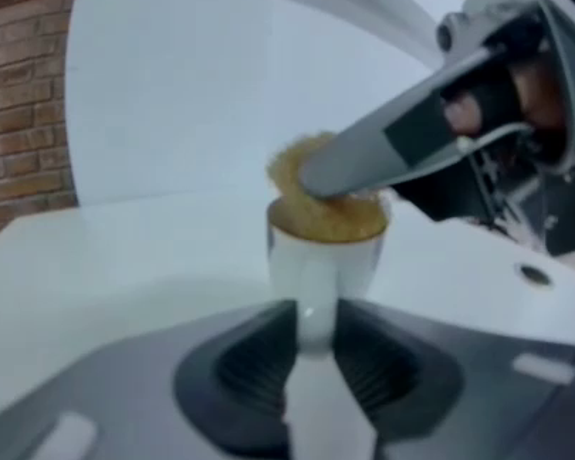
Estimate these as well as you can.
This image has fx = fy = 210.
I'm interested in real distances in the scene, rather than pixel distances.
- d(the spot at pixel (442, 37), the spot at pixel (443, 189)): 8.6 centimeters.
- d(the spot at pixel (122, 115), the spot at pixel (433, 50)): 148.1 centimeters.
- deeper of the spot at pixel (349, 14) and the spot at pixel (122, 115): The spot at pixel (349, 14).
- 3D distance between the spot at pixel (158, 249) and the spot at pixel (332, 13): 90.5 centimeters.
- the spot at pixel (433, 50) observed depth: 78.5 centimeters.
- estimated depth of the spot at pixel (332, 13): 52.4 centimeters.
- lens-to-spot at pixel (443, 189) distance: 10.3 centimeters.
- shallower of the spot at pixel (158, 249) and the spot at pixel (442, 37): The spot at pixel (442, 37).
